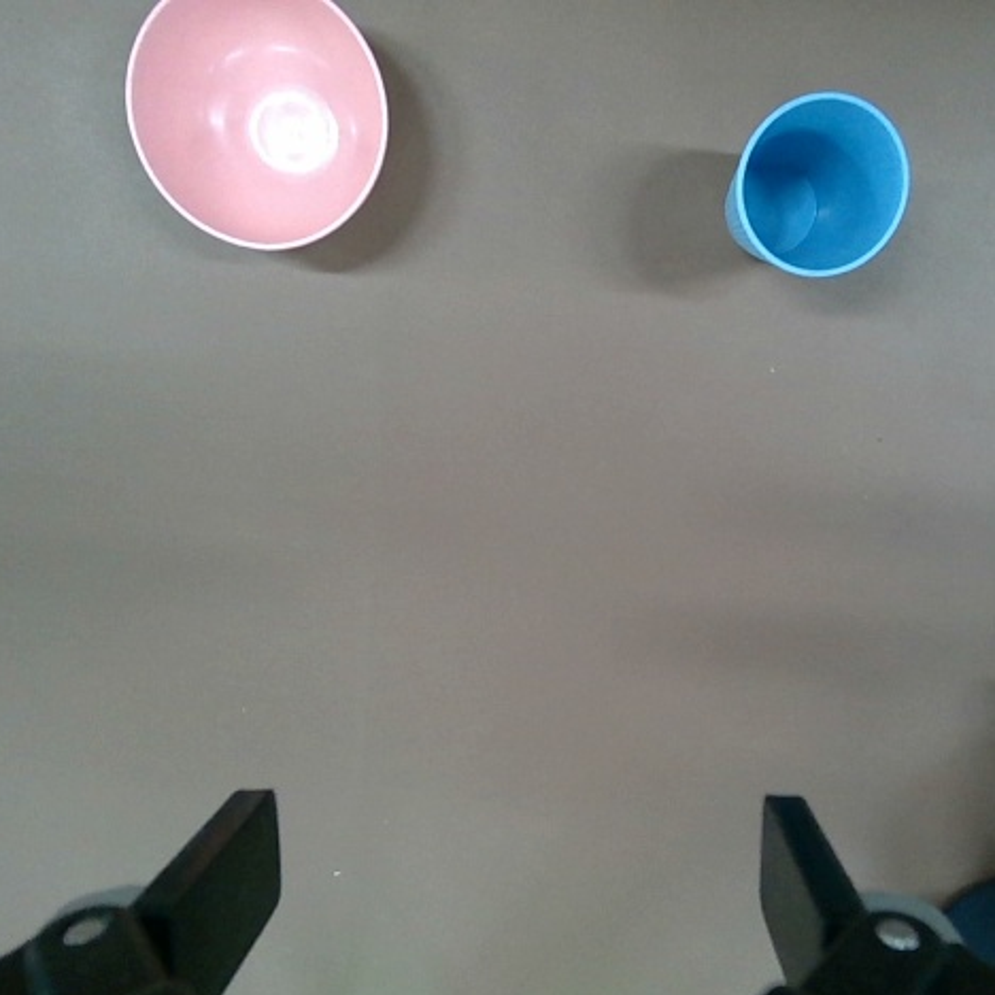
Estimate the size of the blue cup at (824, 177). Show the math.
Actual size ≈ 10.2 cm
Opposite edges: (787, 271), (857, 98)
Size in the image = √((857 - 787)² + (271 - 98)²) = 187 px
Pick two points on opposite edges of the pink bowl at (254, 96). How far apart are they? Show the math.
Actual size ≈ 13.5 cm
Opposite edges: (130, 125), (385, 125)
Size in the image = 385 - 130 = 255 px
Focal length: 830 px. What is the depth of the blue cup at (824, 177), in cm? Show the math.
Distance from the camera = focal length × actual size / size in the image = 830 × 10.2 / 187 = 45.3 cm
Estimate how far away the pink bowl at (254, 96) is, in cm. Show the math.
Distance from the camera = focal length × actual size / size in the image = 830 × 13.5 / 255 = 43.9 cm
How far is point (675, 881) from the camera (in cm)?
61.8
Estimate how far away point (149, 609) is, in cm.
55.6
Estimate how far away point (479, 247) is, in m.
0.503
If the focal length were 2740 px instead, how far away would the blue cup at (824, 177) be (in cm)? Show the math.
Distance from the camera = focal length × actual size / size in the image = 2740 × 10.2 / 187 = 149.5 cm
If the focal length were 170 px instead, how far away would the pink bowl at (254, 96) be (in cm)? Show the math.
Distance from the camera = focal length × actual size / size in the image = 170 × 13.5 / 255 = 9.0 cm
